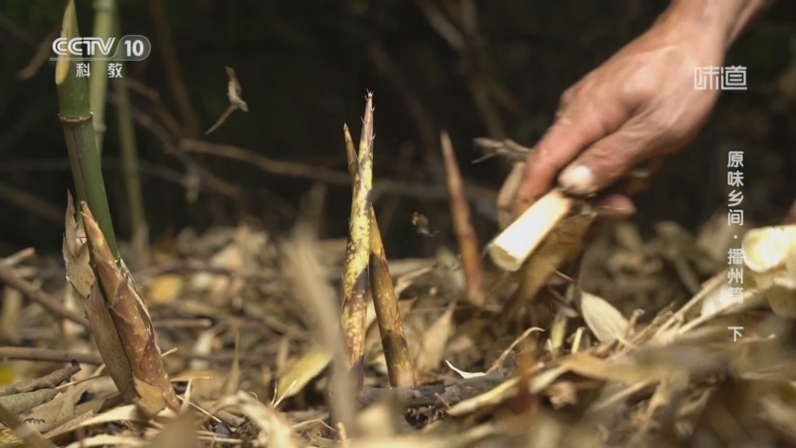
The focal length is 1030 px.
(1) Please work out how wide the thin branch in background @ column 332, row 174 is.
Solution: 0.9 cm
